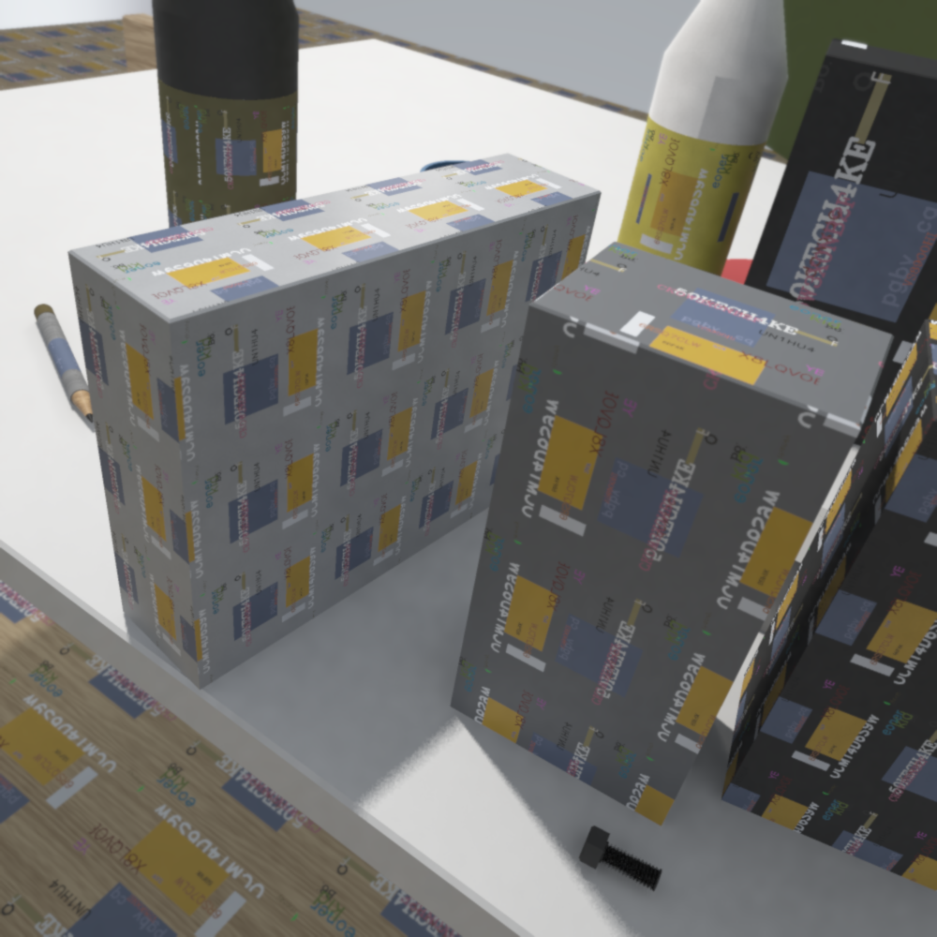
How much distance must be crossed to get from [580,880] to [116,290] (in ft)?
0.803

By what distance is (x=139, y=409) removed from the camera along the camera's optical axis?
27.3cm

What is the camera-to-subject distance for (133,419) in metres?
0.279

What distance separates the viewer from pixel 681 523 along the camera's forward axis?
247 millimetres

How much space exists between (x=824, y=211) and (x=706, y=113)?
9.1cm

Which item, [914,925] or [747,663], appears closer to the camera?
[914,925]

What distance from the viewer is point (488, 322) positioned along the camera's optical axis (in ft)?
1.183

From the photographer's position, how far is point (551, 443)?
25.6 centimetres

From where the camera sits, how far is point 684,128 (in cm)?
51.8

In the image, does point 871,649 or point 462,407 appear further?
point 462,407

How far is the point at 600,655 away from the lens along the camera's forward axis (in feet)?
0.947

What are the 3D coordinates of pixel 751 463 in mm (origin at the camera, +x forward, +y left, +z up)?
(227, -75, 1)

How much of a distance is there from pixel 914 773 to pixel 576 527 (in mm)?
143

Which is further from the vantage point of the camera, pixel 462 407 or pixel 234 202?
pixel 234 202

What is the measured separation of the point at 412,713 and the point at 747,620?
14.7 cm

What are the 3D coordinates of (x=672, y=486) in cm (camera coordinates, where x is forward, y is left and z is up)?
(24.2, -5.8, -0.5)

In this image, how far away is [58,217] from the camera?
0.655 m

